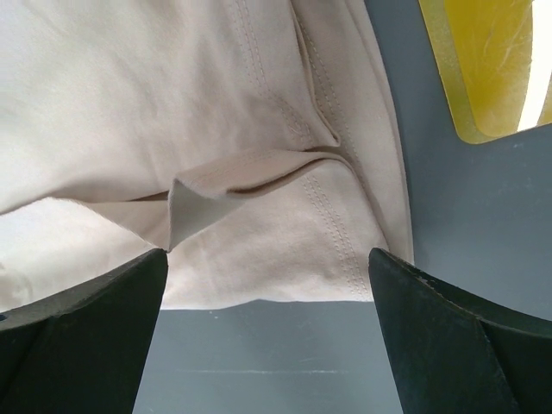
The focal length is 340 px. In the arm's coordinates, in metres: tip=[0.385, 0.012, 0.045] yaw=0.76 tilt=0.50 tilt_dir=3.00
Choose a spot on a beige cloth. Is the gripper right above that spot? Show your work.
Beige cloth: at (247, 108)
Spot straight below the gripper: (286, 223)
Offset right in the picture ≈ -0.019 m
Offset up in the picture ≈ 0.057 m
Picture right, in the arm's axes = (cos(yaw), sin(yaw)) = (cos(0.76), sin(0.76)) = (0.725, 0.689)
Picture up, in the arm's axes = (-sin(yaw), cos(yaw)) = (-0.689, 0.725)
Move = offset right × picture right + offset up × picture up = -0.019 × (0.725, 0.689) + 0.057 × (-0.689, 0.725) = (-0.053, 0.028) m
Goal = tip + move = (0.385, 0.012) + (-0.053, 0.028) = (0.332, 0.040) m
Length of the move = √((-0.053)² + 0.028²) = 0.060 m
Lined up (within 0.02 m)? 0.060 ≥ 0.02, so no
